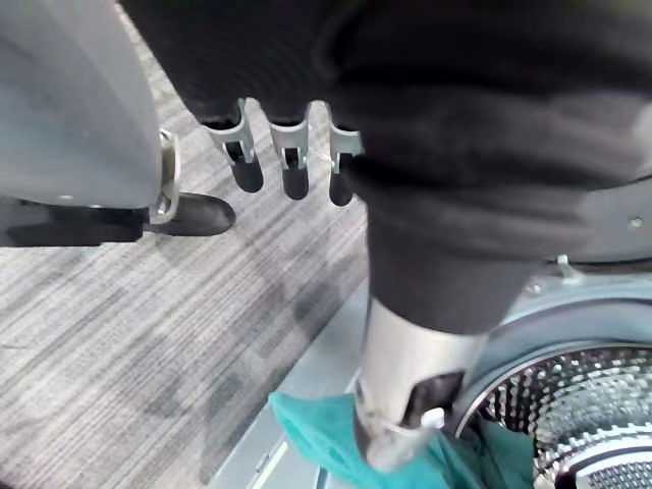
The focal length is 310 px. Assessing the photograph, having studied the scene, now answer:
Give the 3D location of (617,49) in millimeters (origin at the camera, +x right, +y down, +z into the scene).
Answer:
(38, -28, 41)

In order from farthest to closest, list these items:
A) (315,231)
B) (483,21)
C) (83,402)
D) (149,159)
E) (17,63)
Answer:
(315,231) → (83,402) → (149,159) → (17,63) → (483,21)

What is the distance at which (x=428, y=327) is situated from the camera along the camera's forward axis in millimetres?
65

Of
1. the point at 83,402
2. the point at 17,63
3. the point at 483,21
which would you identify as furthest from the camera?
the point at 83,402

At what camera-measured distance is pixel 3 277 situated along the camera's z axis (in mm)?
388

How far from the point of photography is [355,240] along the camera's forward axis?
1.997 feet

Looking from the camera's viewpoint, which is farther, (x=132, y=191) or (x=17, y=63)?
(x=132, y=191)

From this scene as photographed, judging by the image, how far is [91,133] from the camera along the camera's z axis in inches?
4.93

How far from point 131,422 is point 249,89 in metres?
0.515

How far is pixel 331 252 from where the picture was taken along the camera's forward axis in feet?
1.903

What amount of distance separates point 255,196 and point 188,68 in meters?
0.481

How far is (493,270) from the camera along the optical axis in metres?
0.056

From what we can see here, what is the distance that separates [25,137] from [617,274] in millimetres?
393

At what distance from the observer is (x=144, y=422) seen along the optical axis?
0.428 metres

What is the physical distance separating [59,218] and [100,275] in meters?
0.270

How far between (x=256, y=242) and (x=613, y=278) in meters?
0.454

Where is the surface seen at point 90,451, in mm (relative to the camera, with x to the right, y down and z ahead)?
(-324, 261, 404)

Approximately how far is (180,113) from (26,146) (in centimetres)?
44.7

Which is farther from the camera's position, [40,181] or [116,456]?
[116,456]

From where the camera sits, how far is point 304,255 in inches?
21.79

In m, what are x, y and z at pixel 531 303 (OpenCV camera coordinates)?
(0.222, 0.054, 0.347)

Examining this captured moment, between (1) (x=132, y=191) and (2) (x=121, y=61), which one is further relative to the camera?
(1) (x=132, y=191)

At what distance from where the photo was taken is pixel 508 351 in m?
0.356
